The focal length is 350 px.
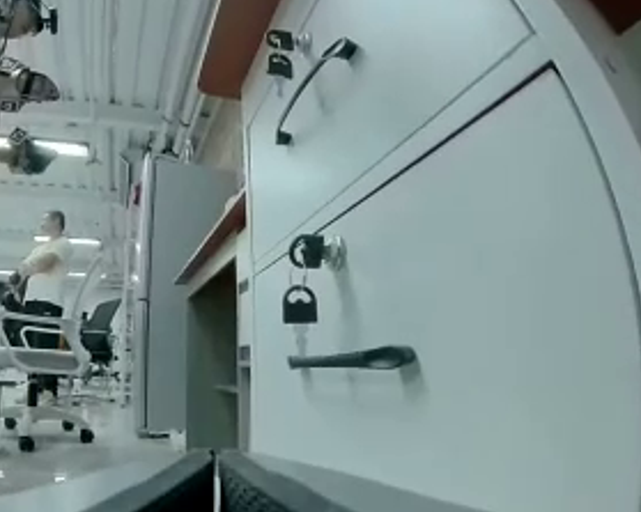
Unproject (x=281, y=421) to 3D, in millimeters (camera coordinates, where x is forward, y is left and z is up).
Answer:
(267, 27, -135)

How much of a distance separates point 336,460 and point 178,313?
1.53 metres

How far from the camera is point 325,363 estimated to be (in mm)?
192

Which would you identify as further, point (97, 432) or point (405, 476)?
point (97, 432)

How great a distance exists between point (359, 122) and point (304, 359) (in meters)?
0.15

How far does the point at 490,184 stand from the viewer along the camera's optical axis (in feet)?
0.44

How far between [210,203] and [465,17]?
1812 millimetres

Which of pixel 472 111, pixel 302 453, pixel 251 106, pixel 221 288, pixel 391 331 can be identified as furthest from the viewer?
pixel 221 288

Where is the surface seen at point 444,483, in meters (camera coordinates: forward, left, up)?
(0.132, -0.057, -0.092)

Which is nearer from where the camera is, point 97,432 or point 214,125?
point 97,432

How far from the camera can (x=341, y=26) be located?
0.23m

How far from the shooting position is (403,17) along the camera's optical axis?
0.18 metres

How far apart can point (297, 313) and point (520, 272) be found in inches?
4.69

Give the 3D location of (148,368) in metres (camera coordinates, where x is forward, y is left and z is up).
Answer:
(1.425, 0.783, -0.532)

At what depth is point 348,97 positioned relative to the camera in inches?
8.74

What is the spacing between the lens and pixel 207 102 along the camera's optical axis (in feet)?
9.11

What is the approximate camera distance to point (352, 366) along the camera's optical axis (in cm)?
17.2

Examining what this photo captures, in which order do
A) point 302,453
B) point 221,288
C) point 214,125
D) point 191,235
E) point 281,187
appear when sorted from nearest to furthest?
point 302,453, point 281,187, point 221,288, point 191,235, point 214,125

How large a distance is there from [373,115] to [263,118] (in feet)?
0.65

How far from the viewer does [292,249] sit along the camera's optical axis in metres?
0.21

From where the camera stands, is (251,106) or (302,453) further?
(251,106)

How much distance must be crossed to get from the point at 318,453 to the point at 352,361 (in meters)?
0.09

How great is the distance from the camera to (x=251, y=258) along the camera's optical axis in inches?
14.31
